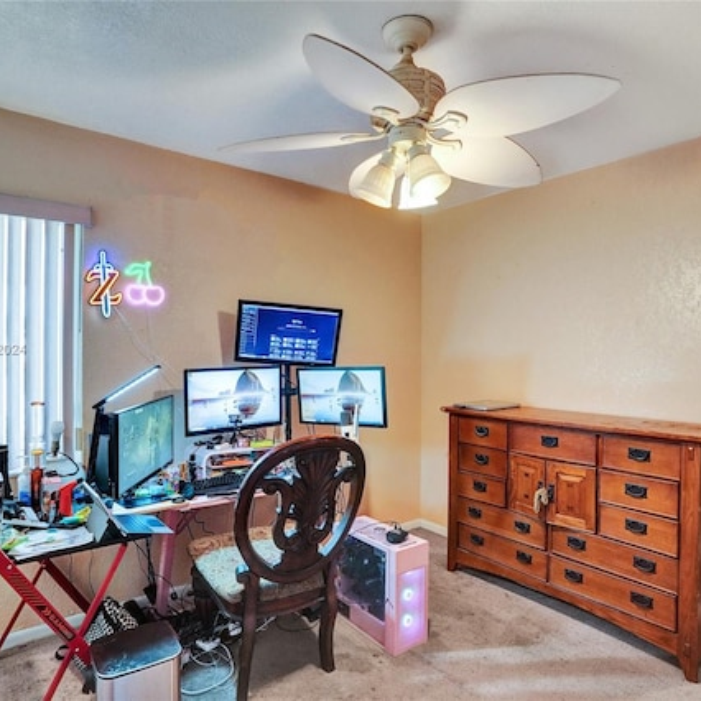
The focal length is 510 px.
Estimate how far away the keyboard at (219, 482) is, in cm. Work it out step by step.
Edge pixels: (192, 483), (243, 479)
Actual size ≈ 24.4 cm
Size in pixels = √((243 - 192)² + (483 - 479)²) = 51 px
Depth = focal length × actual size / size in pixels = 510 × 24.4 / 51 = 244.0 cm
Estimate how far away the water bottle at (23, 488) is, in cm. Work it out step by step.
Edge pixels: (24, 466), (24, 505)
Actual size ≈ 15.9 cm
Size in pixels = 505 - 466 = 39 px
Depth = focal length × actual size / size in pixels = 510 × 15.9 / 39 = 207.9 cm
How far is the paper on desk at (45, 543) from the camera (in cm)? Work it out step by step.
Edge pixels: (8, 554), (92, 534)
Actual size ≈ 30.1 cm
Size in pixels = √((92 - 8)² + (554 - 534)²) = 86 px
Depth = focal length × actual size / size in pixels = 510 × 30.1 / 86 = 178.5 cm
